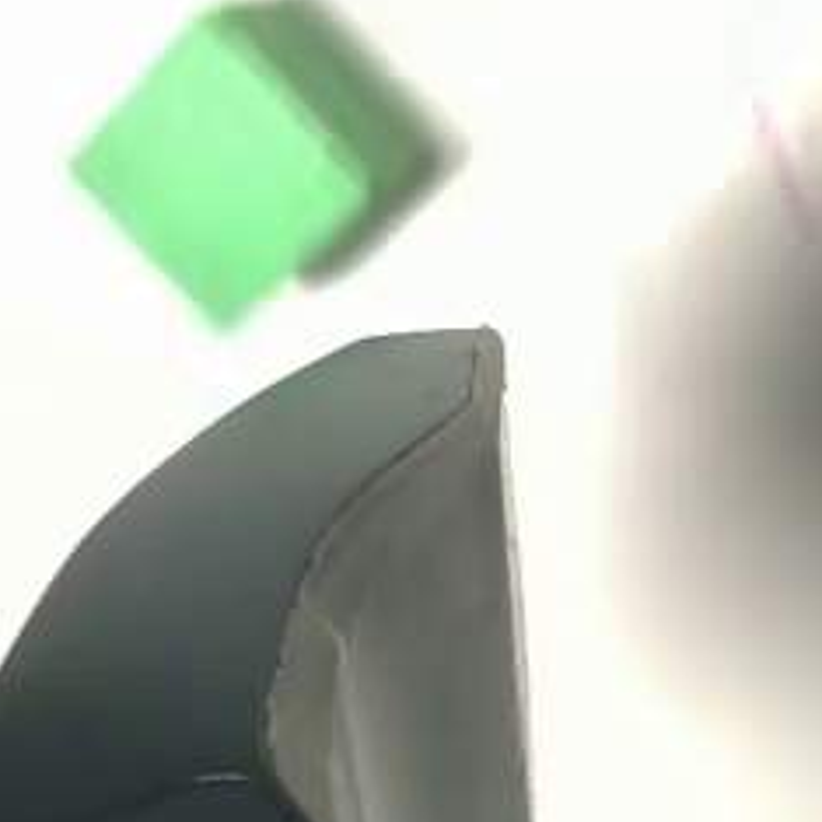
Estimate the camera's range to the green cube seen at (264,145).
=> Approx. 21.6 centimetres.
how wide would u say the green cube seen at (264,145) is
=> Approx. 4.0 centimetres.
